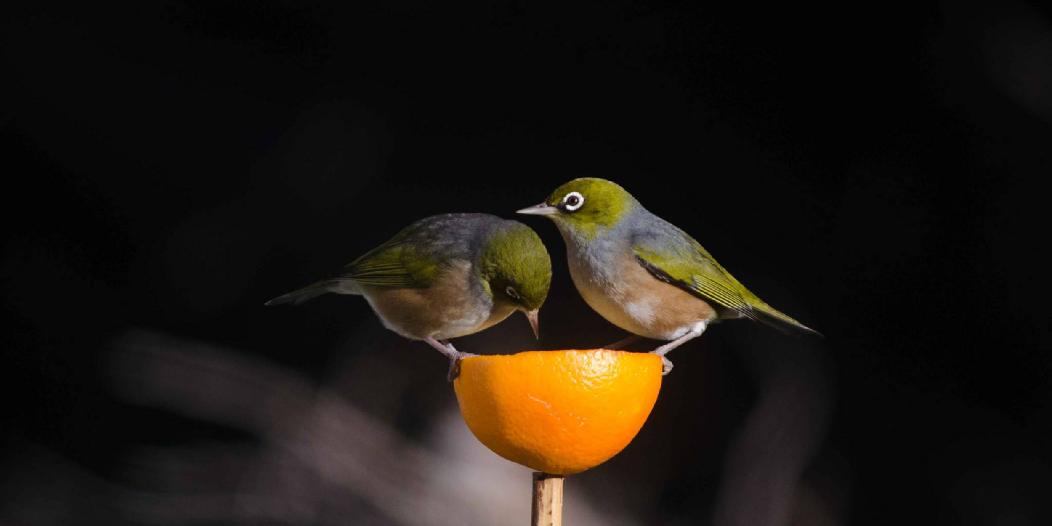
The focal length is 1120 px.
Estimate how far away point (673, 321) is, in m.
0.42
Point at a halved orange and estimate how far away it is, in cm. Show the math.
Position in the image: (559, 404)
Opposite edges: (462, 408), (655, 400)
Span in the image = √((655 − 462)² + (408 − 400)²) = 193 px
True span ≈ 6.6 cm
Depth = focal length × true span / span in the image = 1120 × 6.6 / 193 = 38.3 cm
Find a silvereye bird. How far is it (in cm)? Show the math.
Position in the image: (647, 268)
Opposite edges: (542, 203), (817, 333)
Span in the image = √((817 − 542)² + (333 − 203)²) = 304 px
True span ≈ 11.4 cm
Depth = focal length × true span / span in the image = 1120 × 11.4 / 304 = 42.0 cm
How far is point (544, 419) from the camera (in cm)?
37.8
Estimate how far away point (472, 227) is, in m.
0.43
